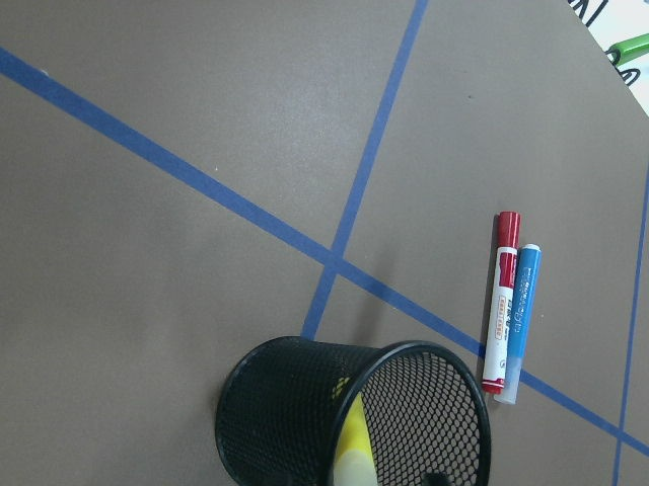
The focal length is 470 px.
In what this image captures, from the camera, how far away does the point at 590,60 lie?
518 mm

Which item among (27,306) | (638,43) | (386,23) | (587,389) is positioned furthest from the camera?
(638,43)

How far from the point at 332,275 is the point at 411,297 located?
68 mm

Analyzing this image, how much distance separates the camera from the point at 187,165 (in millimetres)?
237

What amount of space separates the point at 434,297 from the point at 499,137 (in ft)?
0.532

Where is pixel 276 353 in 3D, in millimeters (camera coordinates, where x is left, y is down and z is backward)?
(24, 54, -232)

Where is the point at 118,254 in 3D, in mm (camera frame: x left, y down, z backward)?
(94, 4, -214)

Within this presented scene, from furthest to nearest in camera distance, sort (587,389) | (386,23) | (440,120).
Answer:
(587,389) → (440,120) → (386,23)

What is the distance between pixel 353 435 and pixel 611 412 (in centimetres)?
40.3

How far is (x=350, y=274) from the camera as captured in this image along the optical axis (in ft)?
0.954

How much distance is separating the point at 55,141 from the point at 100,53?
0.048 meters

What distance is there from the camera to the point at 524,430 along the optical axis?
0.379m

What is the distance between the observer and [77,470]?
7.70 inches

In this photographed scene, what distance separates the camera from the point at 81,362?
0.201 meters

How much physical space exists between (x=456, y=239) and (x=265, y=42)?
0.194m

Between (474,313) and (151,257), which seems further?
(474,313)

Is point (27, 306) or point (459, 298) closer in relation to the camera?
point (27, 306)

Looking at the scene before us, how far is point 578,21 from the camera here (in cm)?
51.1

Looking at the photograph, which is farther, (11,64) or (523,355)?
(523,355)

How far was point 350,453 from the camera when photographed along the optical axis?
0.176m

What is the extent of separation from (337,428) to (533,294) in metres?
0.278

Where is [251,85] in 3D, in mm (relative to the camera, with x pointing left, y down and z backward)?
(41, -89, -264)

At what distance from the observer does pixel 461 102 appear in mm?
375
